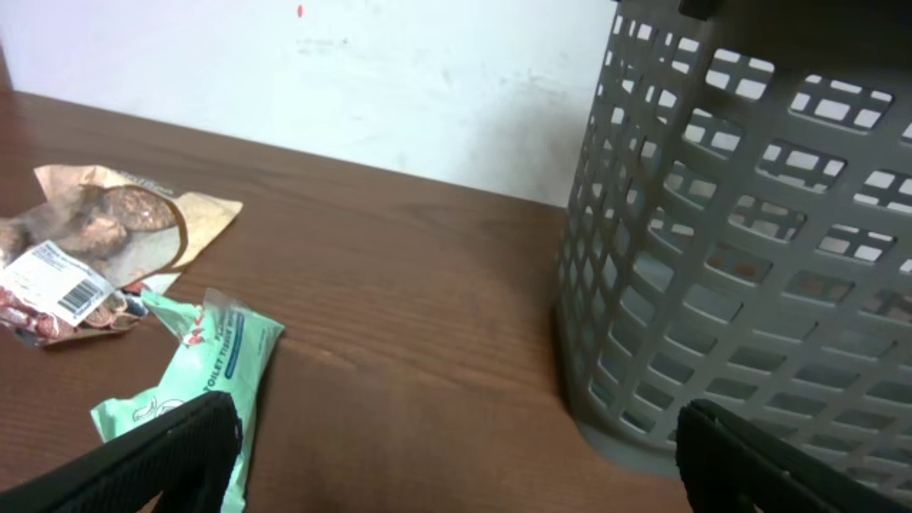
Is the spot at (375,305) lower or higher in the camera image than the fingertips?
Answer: Higher
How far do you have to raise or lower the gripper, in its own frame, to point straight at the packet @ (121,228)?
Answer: Down by 6.3 centimetres
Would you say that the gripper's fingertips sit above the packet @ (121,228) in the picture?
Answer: No
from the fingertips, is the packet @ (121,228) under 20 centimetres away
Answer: No
